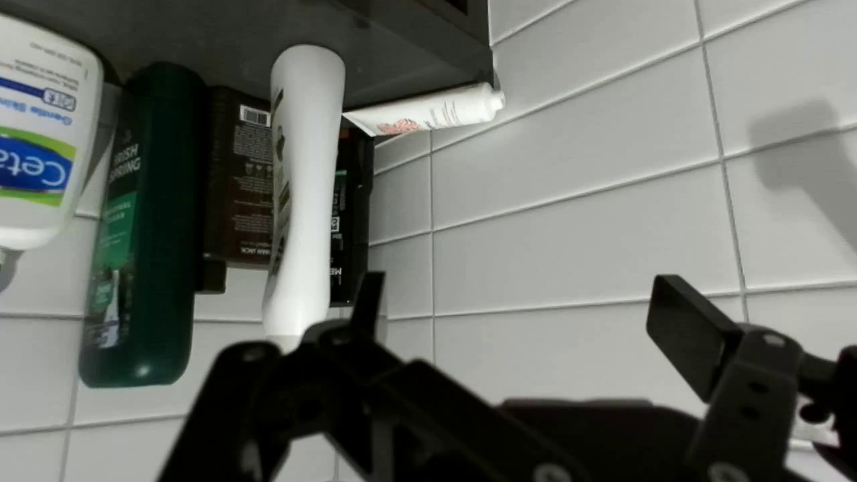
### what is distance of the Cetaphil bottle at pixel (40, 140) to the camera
Approx. 11.8 inches.

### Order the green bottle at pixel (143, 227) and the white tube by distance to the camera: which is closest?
The green bottle.

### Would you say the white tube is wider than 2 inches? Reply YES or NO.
NO.

